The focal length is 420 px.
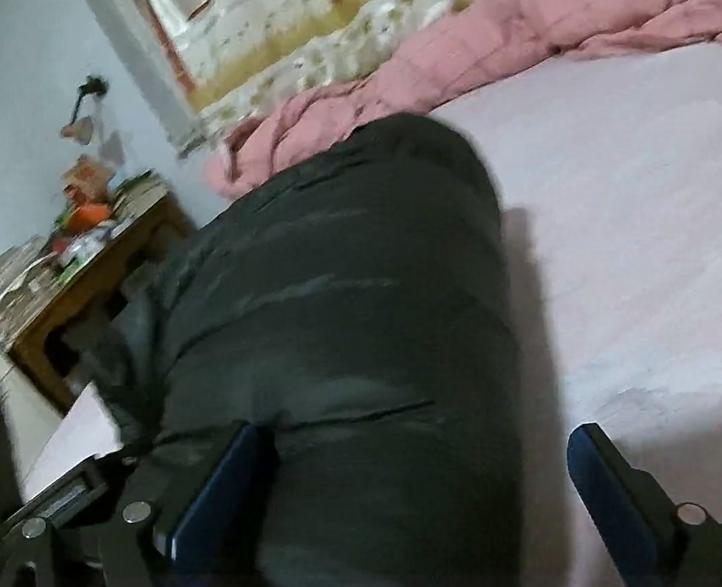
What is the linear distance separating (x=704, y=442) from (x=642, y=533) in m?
0.079

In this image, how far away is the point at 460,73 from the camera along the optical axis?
0.825 metres

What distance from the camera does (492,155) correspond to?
0.449 meters

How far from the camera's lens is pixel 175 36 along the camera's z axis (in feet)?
3.710

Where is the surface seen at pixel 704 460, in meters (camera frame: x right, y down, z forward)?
(0.114, 0.056, 0.096)

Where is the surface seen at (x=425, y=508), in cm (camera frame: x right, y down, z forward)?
(1.5, 5.3, 9.2)

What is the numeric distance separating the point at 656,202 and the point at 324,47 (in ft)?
4.048

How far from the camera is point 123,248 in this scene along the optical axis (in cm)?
142.4

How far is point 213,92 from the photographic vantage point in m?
1.219

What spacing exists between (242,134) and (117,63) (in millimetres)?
930

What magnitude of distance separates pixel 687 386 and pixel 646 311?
5.2 centimetres

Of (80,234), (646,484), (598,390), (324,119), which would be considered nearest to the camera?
(646,484)

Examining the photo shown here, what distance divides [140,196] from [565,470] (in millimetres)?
1792

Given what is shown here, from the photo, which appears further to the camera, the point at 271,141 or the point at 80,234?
the point at 80,234

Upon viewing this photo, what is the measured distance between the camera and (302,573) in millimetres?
80

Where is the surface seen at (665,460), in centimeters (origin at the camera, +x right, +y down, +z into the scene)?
(10.4, 5.8, 10.6)

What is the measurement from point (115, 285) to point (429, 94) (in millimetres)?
1263

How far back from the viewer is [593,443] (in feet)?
0.287

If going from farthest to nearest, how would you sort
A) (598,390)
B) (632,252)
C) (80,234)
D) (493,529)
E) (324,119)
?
1. (80,234)
2. (324,119)
3. (632,252)
4. (598,390)
5. (493,529)

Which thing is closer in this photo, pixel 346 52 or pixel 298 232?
pixel 298 232

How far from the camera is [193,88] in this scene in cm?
122.3

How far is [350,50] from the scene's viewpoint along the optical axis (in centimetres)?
115.6

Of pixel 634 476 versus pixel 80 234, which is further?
pixel 80 234
